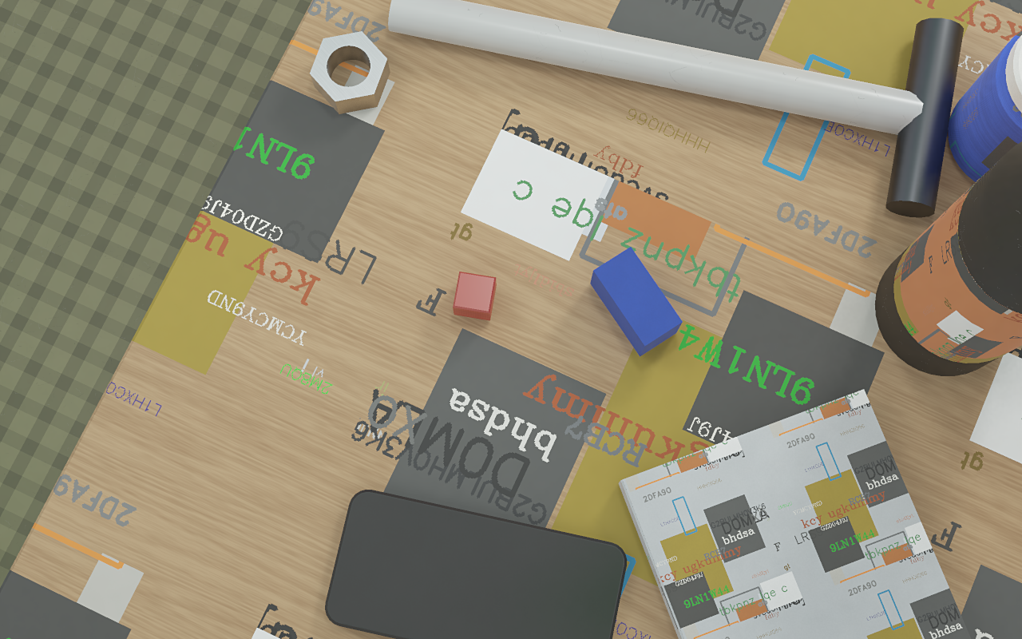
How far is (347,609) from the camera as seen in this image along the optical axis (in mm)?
748

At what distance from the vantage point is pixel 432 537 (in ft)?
2.481

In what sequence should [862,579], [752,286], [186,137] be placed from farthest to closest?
[186,137]
[752,286]
[862,579]

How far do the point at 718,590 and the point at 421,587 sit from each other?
0.156 metres

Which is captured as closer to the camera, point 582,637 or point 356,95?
point 582,637

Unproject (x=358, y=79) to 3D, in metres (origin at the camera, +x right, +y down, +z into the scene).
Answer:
(-0.088, -0.138, 0.820)

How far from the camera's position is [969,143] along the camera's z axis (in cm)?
77.8

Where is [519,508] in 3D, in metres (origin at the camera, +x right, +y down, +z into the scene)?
(0.005, 0.102, 0.768)

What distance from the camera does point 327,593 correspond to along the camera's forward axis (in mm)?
752

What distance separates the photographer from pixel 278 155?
81.0 centimetres

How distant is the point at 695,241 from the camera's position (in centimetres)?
80.0

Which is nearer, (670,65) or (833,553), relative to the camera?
(833,553)

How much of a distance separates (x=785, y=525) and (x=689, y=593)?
0.063 m

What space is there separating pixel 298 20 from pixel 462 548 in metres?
1.141

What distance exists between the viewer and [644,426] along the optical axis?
777 mm

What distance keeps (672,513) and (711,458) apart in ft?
0.119

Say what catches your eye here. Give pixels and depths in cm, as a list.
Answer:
- block (635, 301): 76.1 cm
- hammer (731, 78): 79.5 cm

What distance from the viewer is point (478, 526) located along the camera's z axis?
757mm
